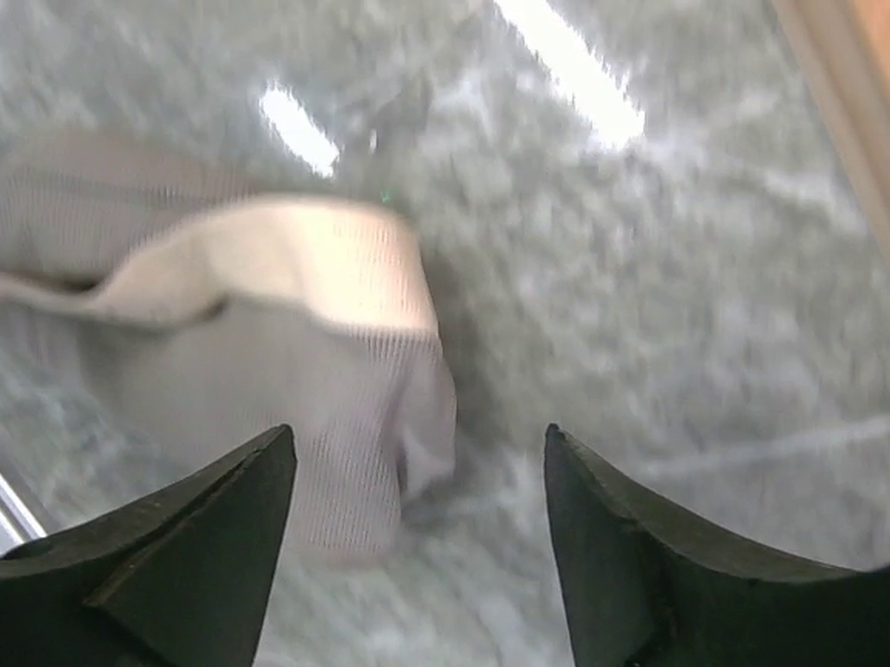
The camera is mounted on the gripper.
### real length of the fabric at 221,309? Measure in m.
0.174 m.

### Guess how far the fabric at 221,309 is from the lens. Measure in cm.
21.4 cm.

